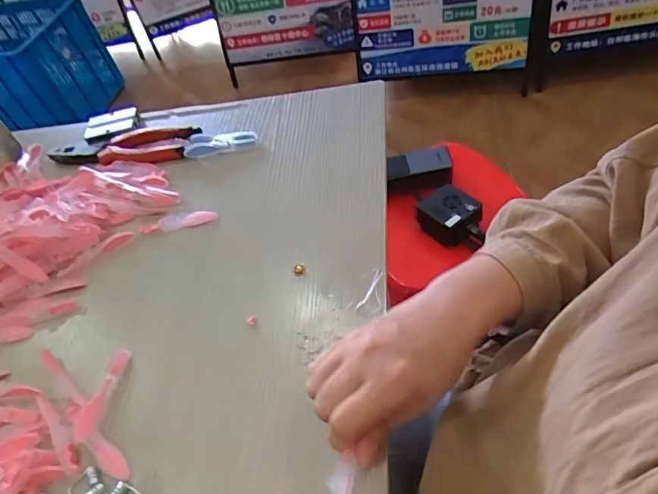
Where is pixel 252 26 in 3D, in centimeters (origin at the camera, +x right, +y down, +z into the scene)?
(-34.5, -98.9, 217.1)

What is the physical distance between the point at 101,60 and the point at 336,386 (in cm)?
236.7

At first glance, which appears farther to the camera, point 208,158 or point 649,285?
point 208,158

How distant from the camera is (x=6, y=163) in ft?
1.945

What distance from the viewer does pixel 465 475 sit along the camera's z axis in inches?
11.93

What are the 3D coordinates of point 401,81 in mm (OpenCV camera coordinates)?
(276, -619, 1782)

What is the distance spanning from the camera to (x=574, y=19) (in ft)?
5.500

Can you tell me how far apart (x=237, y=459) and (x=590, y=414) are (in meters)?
0.218

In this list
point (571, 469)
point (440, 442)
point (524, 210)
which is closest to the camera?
point (571, 469)

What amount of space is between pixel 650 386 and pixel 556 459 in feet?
0.194

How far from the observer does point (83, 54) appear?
210.5 centimetres

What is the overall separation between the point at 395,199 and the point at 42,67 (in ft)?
5.648

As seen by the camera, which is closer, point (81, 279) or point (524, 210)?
point (524, 210)

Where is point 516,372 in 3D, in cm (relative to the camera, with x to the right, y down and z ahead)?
(12.1, 8.1, 29.0)

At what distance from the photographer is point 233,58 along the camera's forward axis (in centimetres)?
226.1

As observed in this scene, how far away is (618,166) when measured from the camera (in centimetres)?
32.8

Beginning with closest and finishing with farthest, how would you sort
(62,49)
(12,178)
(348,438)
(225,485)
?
(348,438) → (225,485) → (12,178) → (62,49)

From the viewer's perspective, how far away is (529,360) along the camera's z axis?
0.284 meters

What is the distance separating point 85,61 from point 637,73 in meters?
2.293

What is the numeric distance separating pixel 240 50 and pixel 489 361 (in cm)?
211.3

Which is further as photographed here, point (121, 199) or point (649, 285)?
point (121, 199)

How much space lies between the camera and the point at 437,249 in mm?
802

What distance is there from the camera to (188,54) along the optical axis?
8.649 feet
